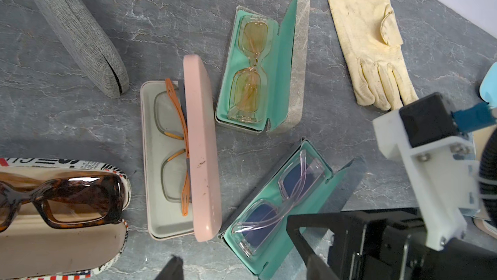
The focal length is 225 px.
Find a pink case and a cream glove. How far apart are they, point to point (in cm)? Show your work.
Pink case: pixel (199, 145), depth ≈ 19.7 cm
Cream glove: pixel (367, 41), depth ≈ 38.7 cm
Difference in the image plane ≈ 30.4 cm
Depth difference = 38.7 - 19.7 = 19.0 cm
Distance = √(difference in the image plane² + depth difference²) = √(30.4² + 19.0²) = 35.8 cm
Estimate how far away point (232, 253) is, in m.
0.267
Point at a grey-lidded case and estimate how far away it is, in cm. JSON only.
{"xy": [297, 58], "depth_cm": 24.3}
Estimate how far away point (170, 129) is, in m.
0.269
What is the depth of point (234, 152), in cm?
29.1
